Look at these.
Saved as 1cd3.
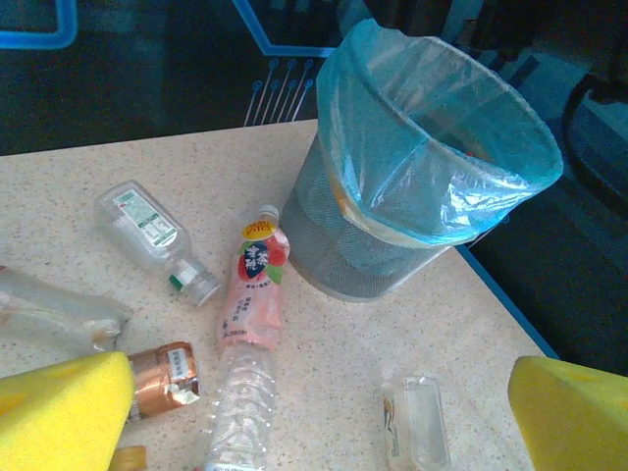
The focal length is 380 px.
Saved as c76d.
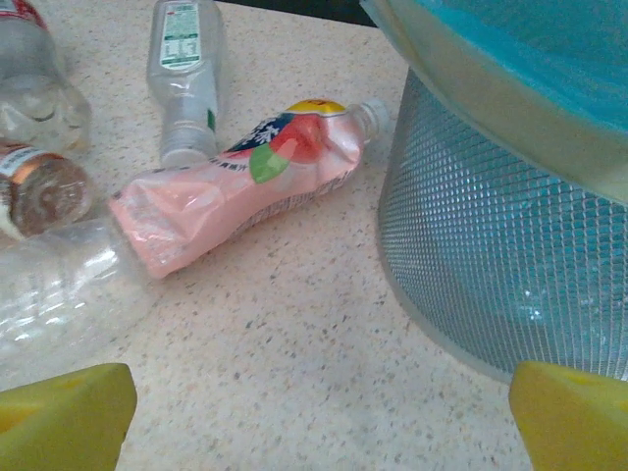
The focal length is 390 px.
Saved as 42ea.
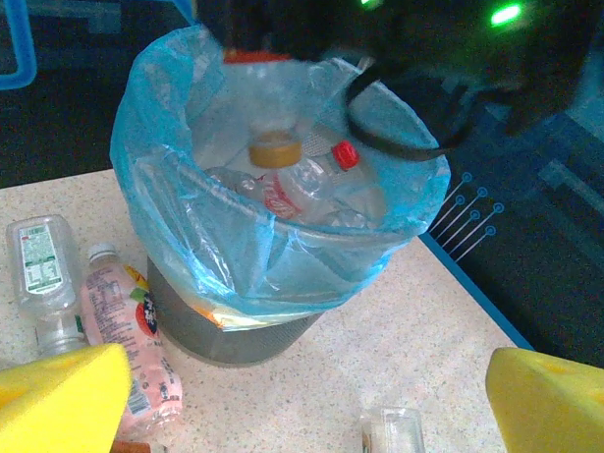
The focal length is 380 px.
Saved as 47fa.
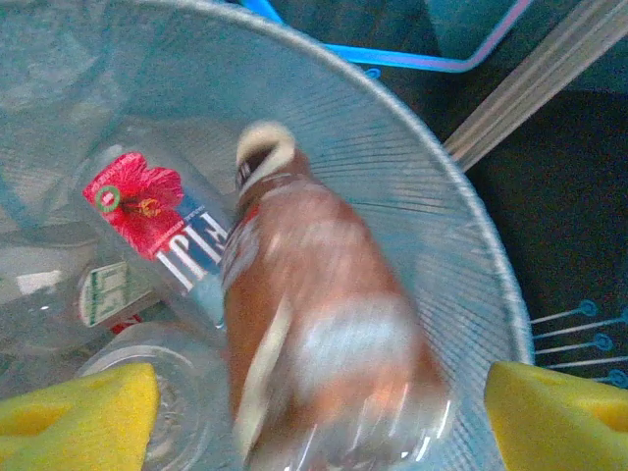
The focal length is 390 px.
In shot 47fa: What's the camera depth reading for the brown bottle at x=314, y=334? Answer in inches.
The brown bottle at x=314, y=334 sits about 4.4 inches away.
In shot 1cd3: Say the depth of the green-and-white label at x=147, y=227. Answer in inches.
16.5 inches from the camera.
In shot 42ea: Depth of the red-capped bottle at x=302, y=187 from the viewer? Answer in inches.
I'd estimate 14.0 inches.
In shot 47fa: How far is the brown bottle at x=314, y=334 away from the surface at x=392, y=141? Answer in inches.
4.3 inches
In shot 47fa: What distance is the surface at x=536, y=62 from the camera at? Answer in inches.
Around 16.4 inches.
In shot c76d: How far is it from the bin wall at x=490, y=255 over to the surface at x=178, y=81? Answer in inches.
9.9 inches or so.
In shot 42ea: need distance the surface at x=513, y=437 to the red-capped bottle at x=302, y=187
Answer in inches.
I'd say 11.4 inches.
